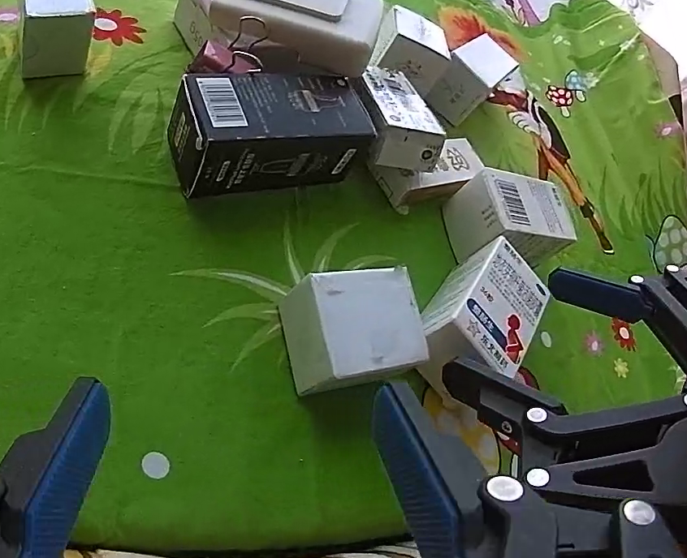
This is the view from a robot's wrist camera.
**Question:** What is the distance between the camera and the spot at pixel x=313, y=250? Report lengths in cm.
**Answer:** 22.7 cm.

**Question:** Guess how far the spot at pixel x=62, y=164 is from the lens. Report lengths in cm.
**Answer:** 18.2 cm.

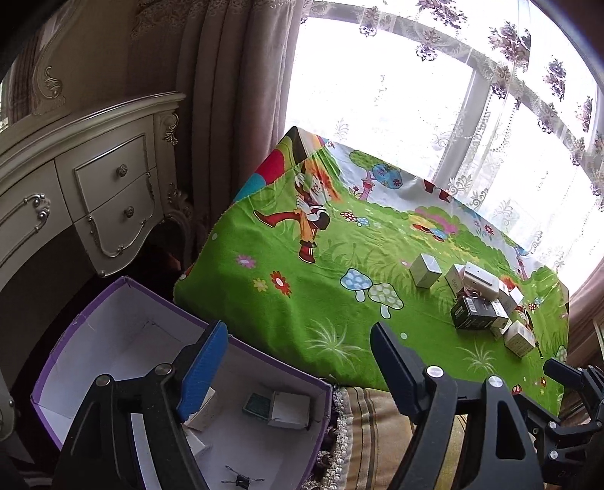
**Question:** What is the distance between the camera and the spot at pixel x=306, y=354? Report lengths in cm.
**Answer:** 23.6 cm.

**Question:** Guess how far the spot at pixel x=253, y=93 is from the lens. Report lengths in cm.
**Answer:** 44.0 cm.

